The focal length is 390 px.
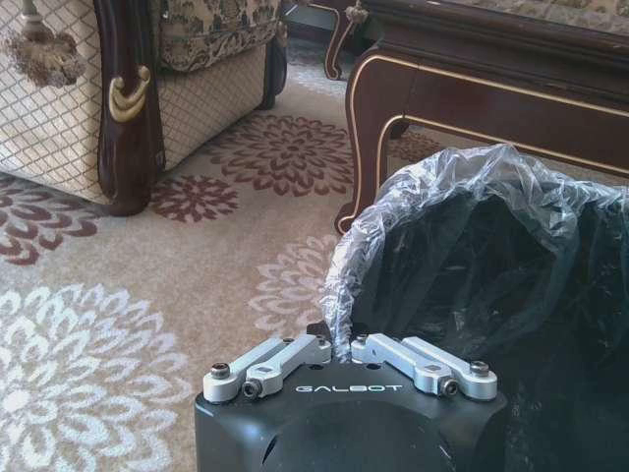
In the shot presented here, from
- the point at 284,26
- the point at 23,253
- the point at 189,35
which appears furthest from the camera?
the point at 284,26

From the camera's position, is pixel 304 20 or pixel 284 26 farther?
pixel 304 20

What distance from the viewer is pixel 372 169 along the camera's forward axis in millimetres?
840

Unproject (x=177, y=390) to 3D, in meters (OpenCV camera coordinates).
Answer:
(-0.209, 0.226, 0.583)

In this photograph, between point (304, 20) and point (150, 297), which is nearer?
point (150, 297)

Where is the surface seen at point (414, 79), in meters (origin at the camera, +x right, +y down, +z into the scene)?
(0.182, -0.300, 0.710)

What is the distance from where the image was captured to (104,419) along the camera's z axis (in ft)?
1.753

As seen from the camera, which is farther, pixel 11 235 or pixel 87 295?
pixel 11 235

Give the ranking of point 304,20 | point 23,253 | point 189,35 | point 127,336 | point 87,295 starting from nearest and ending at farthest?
point 127,336, point 87,295, point 23,253, point 189,35, point 304,20

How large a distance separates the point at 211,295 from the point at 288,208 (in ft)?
1.160

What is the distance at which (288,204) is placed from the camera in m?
1.033

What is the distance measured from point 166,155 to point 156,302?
41.2 centimetres

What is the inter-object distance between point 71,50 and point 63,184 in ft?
1.078

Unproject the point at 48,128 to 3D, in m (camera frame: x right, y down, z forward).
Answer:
(-0.511, -0.218, 0.734)

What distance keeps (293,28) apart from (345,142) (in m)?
1.684

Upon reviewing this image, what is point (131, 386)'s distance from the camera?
577 mm

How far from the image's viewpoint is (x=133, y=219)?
885 mm

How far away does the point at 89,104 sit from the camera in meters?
0.703

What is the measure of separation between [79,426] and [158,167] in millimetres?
593

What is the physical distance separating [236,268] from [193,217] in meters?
0.206

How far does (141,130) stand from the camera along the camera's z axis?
0.802 metres

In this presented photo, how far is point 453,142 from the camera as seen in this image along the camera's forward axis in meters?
1.577

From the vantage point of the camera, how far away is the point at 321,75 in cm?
205.0
